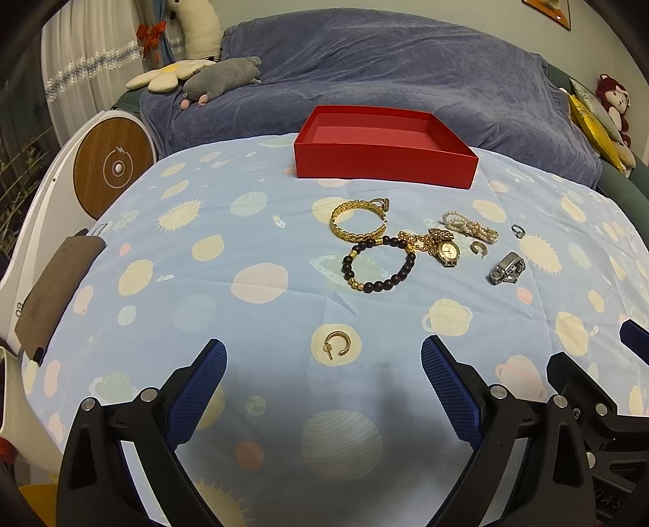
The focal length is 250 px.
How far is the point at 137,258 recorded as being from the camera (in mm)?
234

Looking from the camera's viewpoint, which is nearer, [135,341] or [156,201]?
[135,341]

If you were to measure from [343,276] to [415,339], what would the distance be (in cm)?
7.7

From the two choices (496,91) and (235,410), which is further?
(496,91)

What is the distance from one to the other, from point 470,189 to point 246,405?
1.177 feet

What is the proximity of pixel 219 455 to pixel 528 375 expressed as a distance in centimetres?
22.6

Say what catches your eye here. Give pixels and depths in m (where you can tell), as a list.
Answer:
- planet-print cloth [260,280]: 0.206 m
- gold hoop earring [338,345]
- gold chain bangle [357,221]

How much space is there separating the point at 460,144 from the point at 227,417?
1.391 feet

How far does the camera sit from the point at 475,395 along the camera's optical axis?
0.07 metres

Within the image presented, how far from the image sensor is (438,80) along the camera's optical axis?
0.85 meters

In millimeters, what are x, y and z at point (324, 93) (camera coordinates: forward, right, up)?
(767, -7, 668)

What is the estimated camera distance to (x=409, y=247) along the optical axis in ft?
0.72

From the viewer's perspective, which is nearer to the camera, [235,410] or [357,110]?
[235,410]

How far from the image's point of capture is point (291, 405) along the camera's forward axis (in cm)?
14.0

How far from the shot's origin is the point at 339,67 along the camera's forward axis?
36.63 inches

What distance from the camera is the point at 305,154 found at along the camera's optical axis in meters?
0.29

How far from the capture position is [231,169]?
35.2cm

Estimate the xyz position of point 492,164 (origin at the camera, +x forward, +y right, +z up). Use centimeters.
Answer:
(34.8, 29.8, 19.4)
